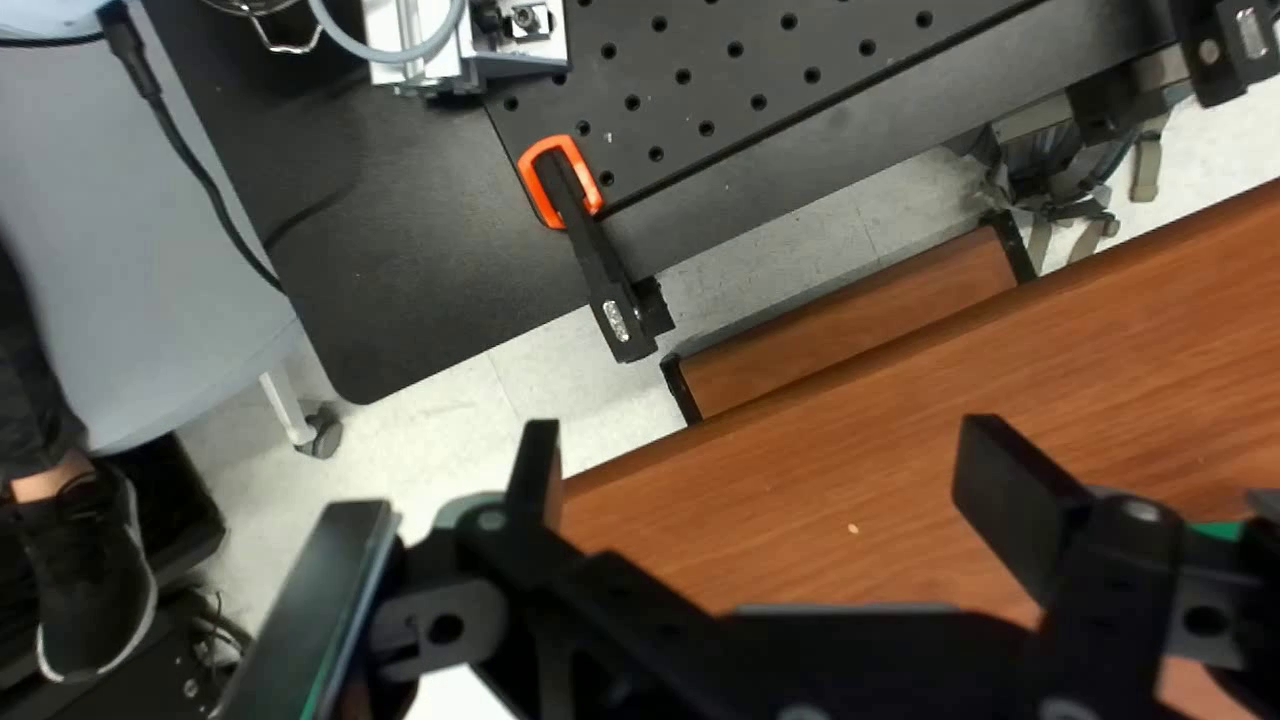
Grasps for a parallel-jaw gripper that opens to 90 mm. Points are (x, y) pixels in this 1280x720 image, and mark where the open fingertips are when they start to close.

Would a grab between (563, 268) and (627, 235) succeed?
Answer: Yes

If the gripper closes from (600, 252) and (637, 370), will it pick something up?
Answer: No

